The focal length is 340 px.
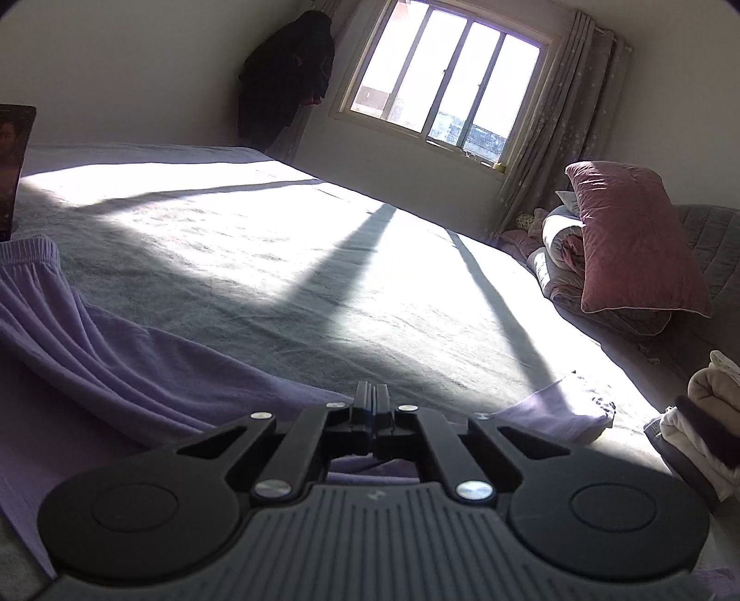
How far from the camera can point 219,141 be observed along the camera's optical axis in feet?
6.727

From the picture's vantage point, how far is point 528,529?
4.3cm

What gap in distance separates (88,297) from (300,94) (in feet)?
7.977

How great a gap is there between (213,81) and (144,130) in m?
0.638

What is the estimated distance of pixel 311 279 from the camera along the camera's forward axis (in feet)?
1.366

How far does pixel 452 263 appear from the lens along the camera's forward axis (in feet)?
2.796

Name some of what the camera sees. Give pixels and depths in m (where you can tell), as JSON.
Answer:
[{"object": "bed", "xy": [287, 250], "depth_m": 0.484}, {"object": "window", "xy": [444, 88]}]

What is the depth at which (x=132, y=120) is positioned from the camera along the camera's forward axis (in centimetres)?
127.3

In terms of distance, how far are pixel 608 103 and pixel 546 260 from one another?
2.010 meters

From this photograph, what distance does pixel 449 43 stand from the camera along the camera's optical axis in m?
2.158

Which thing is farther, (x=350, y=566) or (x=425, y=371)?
(x=425, y=371)

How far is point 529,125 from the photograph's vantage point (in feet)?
6.741

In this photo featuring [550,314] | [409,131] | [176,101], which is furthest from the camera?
[409,131]

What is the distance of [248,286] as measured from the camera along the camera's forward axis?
336 mm

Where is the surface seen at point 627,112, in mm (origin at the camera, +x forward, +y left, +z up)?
(1765, -1935, 1489)

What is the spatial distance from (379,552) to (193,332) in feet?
0.755

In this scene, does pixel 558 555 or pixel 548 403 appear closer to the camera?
pixel 558 555

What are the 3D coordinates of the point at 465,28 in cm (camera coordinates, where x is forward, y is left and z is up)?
(207.6, -75.2, 230.4)
